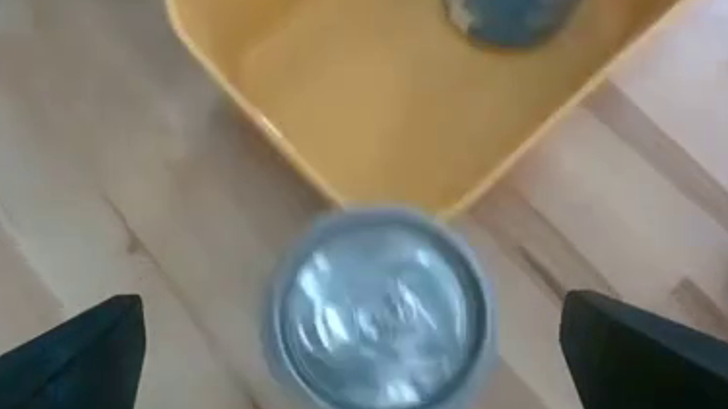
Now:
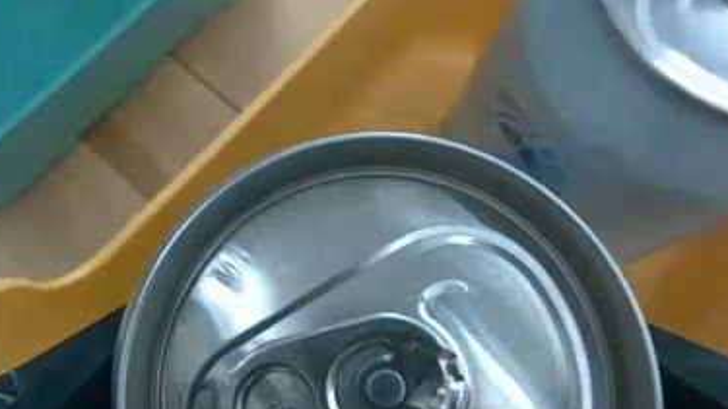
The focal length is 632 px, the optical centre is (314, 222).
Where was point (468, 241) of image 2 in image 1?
out of view
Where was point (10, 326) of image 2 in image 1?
out of view
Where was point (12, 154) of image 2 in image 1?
out of view
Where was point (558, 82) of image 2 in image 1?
out of view
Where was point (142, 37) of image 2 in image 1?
out of view
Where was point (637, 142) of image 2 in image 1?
out of view
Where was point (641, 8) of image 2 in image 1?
out of view
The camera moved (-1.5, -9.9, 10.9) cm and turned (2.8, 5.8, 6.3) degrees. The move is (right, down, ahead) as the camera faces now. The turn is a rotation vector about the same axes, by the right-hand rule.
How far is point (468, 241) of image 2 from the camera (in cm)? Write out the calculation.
In image 1: out of view, so can't triangulate
Depth ≈ 7.8 cm
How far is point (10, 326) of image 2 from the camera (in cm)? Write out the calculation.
In image 1: out of view, so can't triangulate
Depth ≈ 13.2 cm
